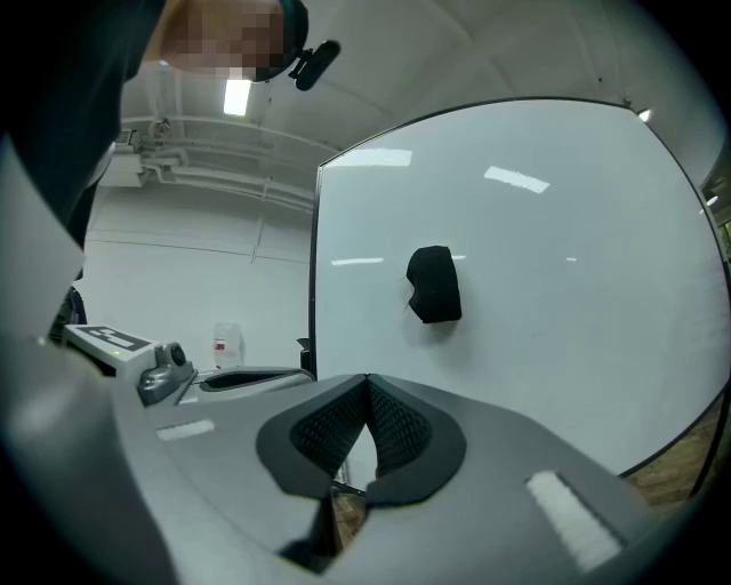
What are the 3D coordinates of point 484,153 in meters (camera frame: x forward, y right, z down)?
(0.267, 0.251, -0.291)

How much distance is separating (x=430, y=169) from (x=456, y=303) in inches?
11.77

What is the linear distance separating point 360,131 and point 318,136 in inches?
22.49

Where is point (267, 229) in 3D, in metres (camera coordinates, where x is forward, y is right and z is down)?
(2.154, -1.387, -0.860)

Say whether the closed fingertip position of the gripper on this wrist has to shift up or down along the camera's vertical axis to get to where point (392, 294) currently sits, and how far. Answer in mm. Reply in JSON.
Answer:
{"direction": "up", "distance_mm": 46}

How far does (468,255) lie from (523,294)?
0.347 ft

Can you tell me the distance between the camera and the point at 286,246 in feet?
7.476

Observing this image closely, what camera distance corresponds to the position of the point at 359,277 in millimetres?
353

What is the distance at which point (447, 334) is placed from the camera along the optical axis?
25.3 cm

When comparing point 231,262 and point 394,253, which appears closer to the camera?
point 394,253

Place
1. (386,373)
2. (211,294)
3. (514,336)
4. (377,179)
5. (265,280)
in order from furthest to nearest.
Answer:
(265,280), (211,294), (377,179), (386,373), (514,336)

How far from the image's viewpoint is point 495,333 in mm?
219

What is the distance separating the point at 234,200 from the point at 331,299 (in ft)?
8.769

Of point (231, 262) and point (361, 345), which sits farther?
point (231, 262)

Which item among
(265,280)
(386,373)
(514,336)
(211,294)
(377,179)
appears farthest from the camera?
(265,280)

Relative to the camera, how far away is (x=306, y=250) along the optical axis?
245.6cm

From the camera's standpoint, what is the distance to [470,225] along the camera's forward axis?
265mm

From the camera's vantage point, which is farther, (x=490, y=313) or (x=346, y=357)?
(x=346, y=357)

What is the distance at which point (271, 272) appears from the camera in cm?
208.6

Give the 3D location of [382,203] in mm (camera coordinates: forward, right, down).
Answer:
(362, 34, -194)

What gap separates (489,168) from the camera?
0.851 feet

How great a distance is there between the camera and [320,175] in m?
0.508

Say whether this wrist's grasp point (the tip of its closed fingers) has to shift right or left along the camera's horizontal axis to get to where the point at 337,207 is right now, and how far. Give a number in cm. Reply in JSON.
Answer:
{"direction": "left", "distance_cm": 7.1}

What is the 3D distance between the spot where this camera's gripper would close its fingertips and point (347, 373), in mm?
247

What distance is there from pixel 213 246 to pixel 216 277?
410mm

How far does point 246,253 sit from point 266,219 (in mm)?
587

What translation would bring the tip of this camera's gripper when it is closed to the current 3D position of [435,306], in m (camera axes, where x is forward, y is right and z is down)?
(0.123, 0.103, -0.030)
